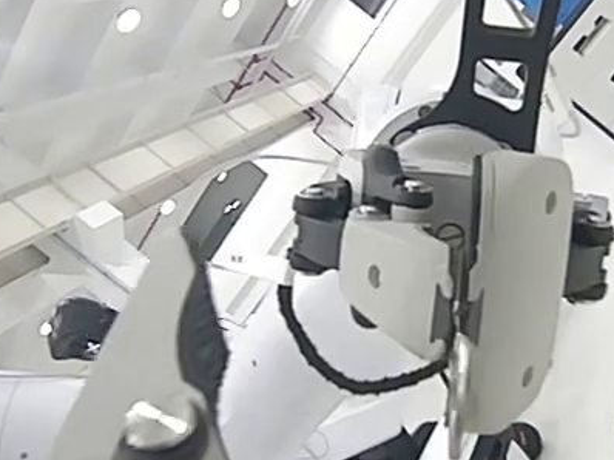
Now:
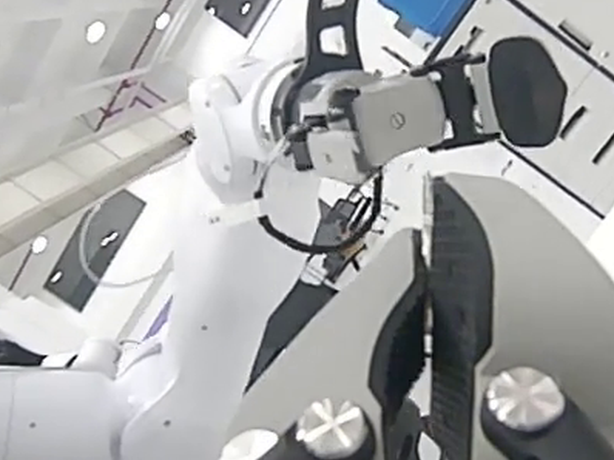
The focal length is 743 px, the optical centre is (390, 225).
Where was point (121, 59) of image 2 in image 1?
[253, 34]
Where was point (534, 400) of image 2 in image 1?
moved
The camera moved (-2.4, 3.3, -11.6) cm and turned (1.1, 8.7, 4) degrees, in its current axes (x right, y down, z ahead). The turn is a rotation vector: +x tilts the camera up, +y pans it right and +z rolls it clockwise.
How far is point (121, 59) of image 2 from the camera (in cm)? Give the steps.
In image 1: (253, 34)
Lens distortion: small
With the camera's turn undone = (253, 34) rotated by (-1.1, -8.7, -4) degrees = (120, 56)
Shift in y = 56 - 59 = -3 px, too small to triangulate
Depth ≈ 632.3 cm
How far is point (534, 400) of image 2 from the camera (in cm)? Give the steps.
In image 1: it moved, so can't triangulate
Depth ≈ 8.6 cm
